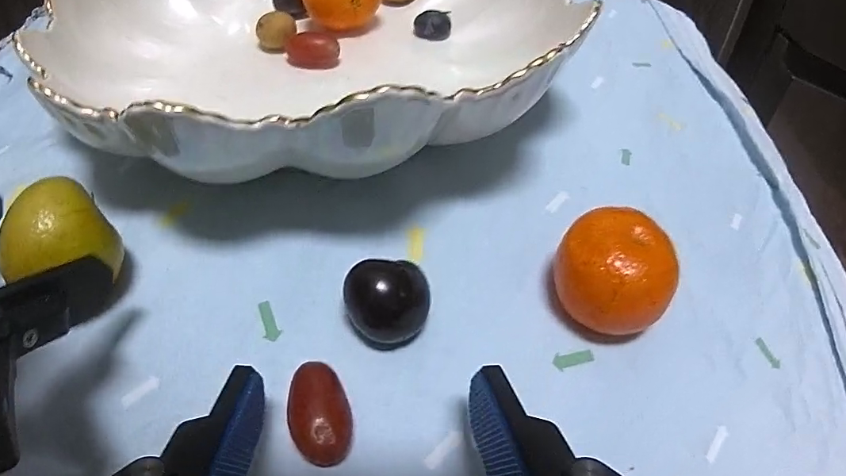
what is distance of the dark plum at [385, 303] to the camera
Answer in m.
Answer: About 0.141m.
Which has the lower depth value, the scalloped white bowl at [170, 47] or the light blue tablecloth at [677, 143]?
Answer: The light blue tablecloth.
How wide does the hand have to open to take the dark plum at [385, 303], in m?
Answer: About 0.026m.
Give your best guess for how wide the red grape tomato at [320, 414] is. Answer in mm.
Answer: About 18mm.
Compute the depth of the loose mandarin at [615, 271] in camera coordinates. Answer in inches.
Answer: About 5.3in.
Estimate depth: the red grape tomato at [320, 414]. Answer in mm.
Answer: About 123mm.
